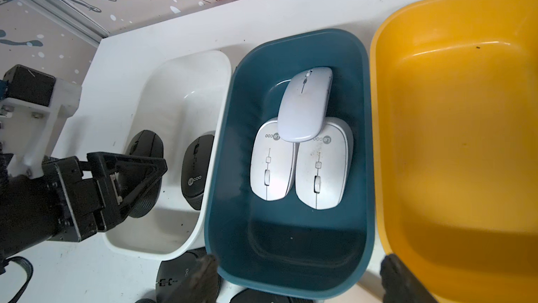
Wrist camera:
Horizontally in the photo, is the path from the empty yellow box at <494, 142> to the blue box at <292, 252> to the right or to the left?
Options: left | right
left
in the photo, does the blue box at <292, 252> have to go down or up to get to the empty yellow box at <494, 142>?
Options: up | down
up
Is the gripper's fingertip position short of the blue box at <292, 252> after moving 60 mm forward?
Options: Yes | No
Yes
